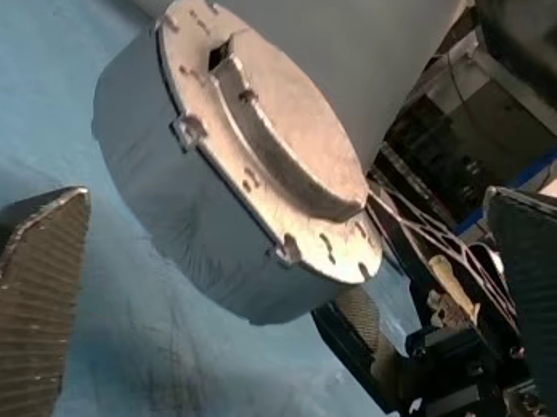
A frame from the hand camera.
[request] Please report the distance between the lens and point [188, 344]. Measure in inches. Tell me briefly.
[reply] Point [188, 344] has a depth from the camera of 9.4 inches.
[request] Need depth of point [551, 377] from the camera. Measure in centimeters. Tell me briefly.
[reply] Point [551, 377] is at a depth of 9.3 centimeters.
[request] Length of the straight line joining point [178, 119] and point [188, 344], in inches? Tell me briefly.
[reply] The straight-line distance between point [178, 119] and point [188, 344] is 5.0 inches.
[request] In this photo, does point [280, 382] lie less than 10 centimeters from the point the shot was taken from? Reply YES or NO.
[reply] NO
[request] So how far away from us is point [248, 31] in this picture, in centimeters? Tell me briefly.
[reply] In camera coordinates, point [248, 31] has a depth of 18.3 centimeters.
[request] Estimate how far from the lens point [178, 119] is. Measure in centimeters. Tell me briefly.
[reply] The range from the camera to point [178, 119] is 13.5 centimeters.
